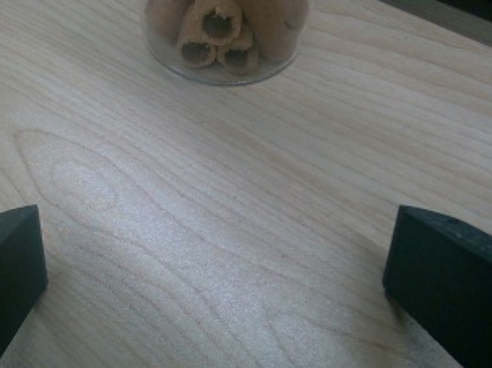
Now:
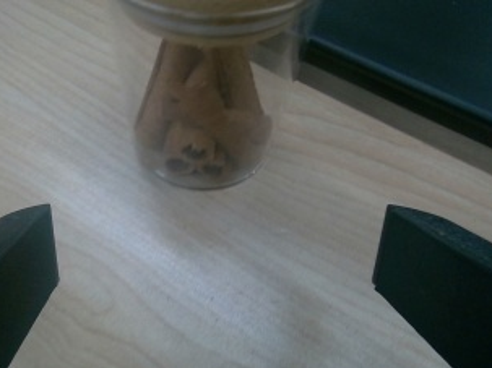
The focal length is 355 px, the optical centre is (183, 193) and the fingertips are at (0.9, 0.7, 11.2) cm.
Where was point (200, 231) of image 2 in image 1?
[220, 126]
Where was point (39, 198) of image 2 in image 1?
[33, 90]
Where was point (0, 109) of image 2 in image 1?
out of view
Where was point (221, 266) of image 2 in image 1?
[245, 164]
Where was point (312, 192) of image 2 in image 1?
[351, 91]
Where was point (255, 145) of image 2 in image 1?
[288, 29]
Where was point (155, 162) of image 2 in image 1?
[168, 57]
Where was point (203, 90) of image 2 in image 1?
out of view
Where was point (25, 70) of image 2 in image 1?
out of view
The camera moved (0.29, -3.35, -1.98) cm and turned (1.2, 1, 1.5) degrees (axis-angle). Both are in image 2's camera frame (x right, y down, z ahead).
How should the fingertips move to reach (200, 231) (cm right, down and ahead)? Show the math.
Same point in image 1: (220, 126)
Lens distortion: small
With the camera's turn undone = (220, 126) rotated by (-1.2, -1, -1.5) degrees = (212, 133)
Disparity in y = 133 − 231 = -98 px
Pixels from centre = 133 − 193 = -60 px
Depth = (focal length × move down − pixels from centre × move ahead) / disparity = (355 × (-3.35) − (-60) × (-1.98)) / (-98) = (-1189.25 − 118.8) / (-98) = -1308.05 / (-98) = 13.3 cm
Right of the camera = (x − centre x) × depth / focal length = (200 − 183) × 13.3 / 355 = 0.6 cm
Down from the camera = (y − centre y) × depth / focal length = (231 − 193) × 13.3 / 355 = 1.4 cm
Offset = (right, down, depth) − fingertips = (0.6, 1.4, 13.3) − (0.9, 0.7, 11.2) = (-0.3, 0.7, 2.1) cm
Between the fingers? no
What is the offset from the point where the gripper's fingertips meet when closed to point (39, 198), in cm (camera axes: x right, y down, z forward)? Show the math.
Same point in image 1: (33, 90)
Lens distortion: small
With the camera's turn undone = (33, 90) rotated by (-1.2, -1, -1.5) degrees = (24, 101)
Disparity in y = 101 − 198 = -97 px
Pixels from centre = 101 − 193 = -92 px
Depth = (focal length × move down − pixels from centre × move ahead) / disparity = (355 × (-3.35) − (-92) × (-1.98)) / (-97) = (-1189.25 − 182.16) / (-97) = -1371.41 / (-97) = 14.1 cm
Right of the camera = (x − centre x) × depth / focal length = (39 − 183) × 14.1 / 355 = -5.7 cm
Down from the camera = (y − centre y) × depth / focal length = (198 − 193) × 14.1 / 355 = 0.2 cm
Offset = (right, down, depth) − fingertips = (-5.7, 0.2, 14.1) − (0.9, 0.7, 11.2) = (-6.6, -0.5, 2.9) cm
Between the fingers? no
